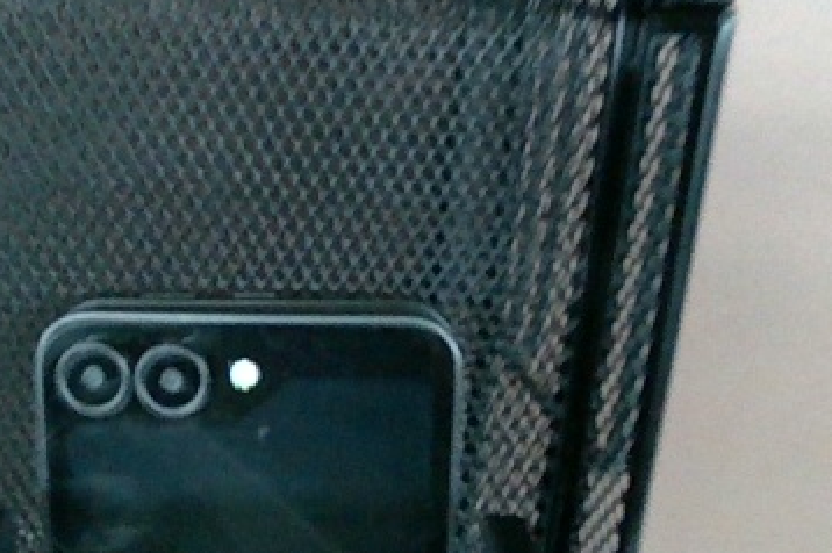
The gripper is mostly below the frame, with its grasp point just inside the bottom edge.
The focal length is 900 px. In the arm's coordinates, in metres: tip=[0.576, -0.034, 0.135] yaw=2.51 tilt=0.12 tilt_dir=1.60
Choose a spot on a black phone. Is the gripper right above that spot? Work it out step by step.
Black phone: pixel (249, 470)
Where the gripper would land: (255, 546)
Error right in the picture ~ -0.001 m
Error up in the picture ~ 0.018 m
Picture right, in the arm's axes = (cos(yaw), sin(yaw)) = (cos(2.51), sin(2.51)) = (-0.807, 0.590)
Picture up, in the arm's axes = (-sin(yaw), cos(yaw)) = (-0.590, -0.807)
Move = error right * picture right + error up * picture up = -0.001 * (-0.807, 0.590) + 0.018 * (-0.590, -0.807) = (-0.010, -0.015) m
Target = tip + move = (0.576, -0.034) + (-0.010, -0.015) = (0.566, -0.049) m
Length of the move = sqrt((-0.010)**2 + (-0.015)**2) = 0.018 m
Lined up (within 0.02 m)? 0.018 < 0.02, so yes
